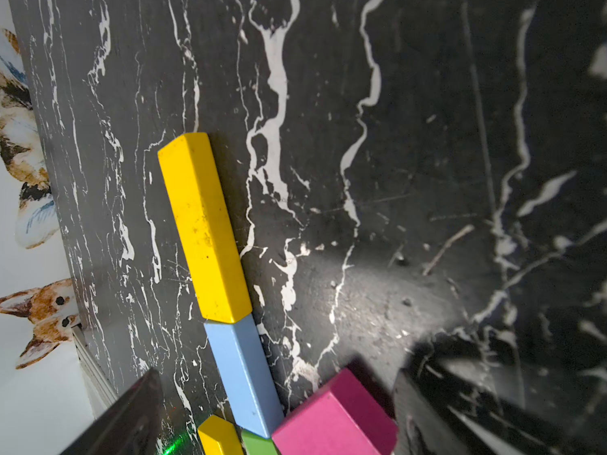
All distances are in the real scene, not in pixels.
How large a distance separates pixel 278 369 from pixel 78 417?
2.310 ft

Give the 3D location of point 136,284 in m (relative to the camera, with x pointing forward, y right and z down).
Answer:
(0.233, -0.151, 0.048)

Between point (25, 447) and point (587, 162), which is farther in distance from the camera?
point (25, 447)

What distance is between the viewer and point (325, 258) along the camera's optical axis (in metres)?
0.11

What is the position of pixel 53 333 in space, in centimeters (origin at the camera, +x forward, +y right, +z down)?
(46.2, -46.2, 18.4)

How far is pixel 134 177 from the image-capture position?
18.6cm

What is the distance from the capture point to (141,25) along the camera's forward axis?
140 mm

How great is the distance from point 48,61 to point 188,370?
11.49 inches

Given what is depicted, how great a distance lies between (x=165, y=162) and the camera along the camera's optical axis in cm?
13.3

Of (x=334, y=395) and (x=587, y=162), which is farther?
(x=334, y=395)

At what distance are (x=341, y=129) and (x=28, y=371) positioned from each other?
675 mm

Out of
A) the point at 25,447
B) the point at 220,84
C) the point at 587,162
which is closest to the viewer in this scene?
the point at 587,162

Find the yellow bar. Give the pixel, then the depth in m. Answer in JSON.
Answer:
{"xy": [204, 230], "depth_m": 0.127}

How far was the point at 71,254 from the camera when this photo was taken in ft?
1.16

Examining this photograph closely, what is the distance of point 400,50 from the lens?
0.08 m

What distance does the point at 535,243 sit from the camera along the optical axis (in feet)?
0.24

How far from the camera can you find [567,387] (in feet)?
0.25

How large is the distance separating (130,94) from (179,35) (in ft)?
0.20
